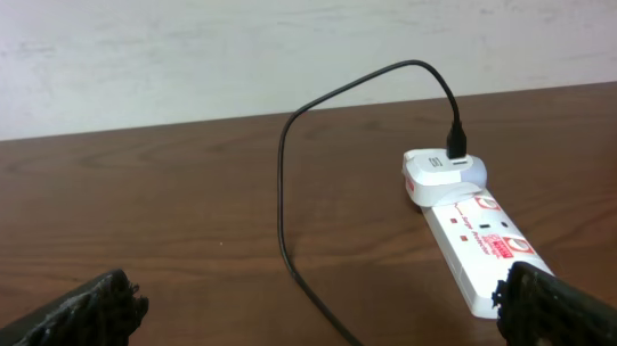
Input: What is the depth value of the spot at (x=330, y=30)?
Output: 54.5cm
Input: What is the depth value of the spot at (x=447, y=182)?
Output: 32.9cm
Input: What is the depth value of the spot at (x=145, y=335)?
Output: 28.2cm
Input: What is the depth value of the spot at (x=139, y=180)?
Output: 48.0cm
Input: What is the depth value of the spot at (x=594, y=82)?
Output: 59.6cm
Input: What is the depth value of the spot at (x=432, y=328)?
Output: 25.9cm
